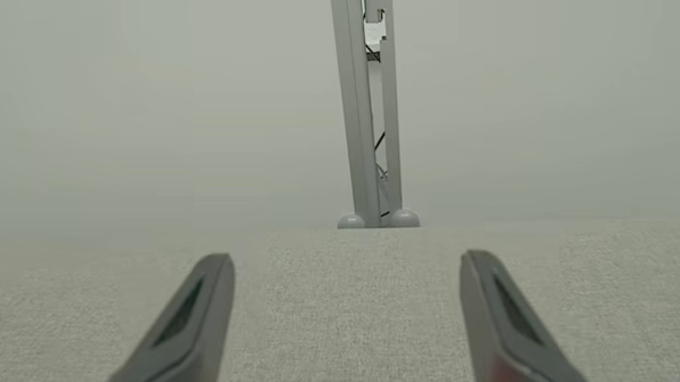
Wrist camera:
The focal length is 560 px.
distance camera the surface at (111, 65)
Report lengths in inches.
Approx. 27.4 inches
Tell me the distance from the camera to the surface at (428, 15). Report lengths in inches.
Approx. 24.8 inches
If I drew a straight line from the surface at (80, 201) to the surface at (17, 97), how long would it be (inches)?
Approx. 6.3 inches
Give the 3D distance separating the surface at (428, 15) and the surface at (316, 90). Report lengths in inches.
Approx. 6.3 inches
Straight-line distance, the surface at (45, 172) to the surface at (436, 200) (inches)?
Approx. 21.2 inches
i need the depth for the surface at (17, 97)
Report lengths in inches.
Approx. 28.7 inches
